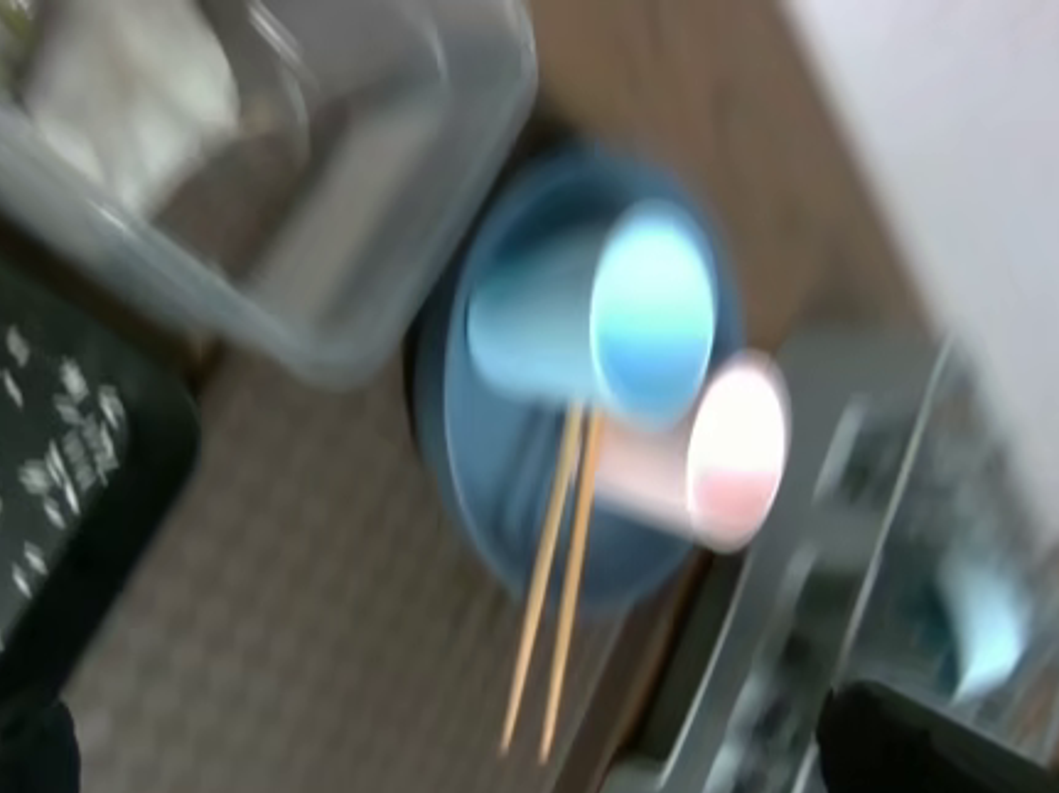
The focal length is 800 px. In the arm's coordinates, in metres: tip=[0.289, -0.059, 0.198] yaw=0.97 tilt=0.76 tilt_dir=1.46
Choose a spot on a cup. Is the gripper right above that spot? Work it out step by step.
Cup: pixel (691, 477)
Where the gripper would land: (20, 485)
Offset right in the picture ≈ 0.259 m
Offset up in the picture ≈ -0.015 m
Picture right, in the arm's axes = (cos(yaw), sin(yaw)) = (cos(0.97), sin(0.97)) = (0.565, 0.825)
Picture up, in the arm's axes = (-sin(yaw), cos(yaw)) = (-0.825, 0.565)
Move = offset right × picture right + offset up × picture up = 0.259 × (0.565, 0.825) + (-0.015) × (-0.825, 0.565) = (0.159, 0.205) m
Target = tip + move = (0.289, -0.059) + (0.159, 0.205) = (0.448, 0.146) m
Length of the move = √(0.159² + 0.205²) = 0.259 m
Lined up (within 0.02 m)? 0.259 ≥ 0.02, so no
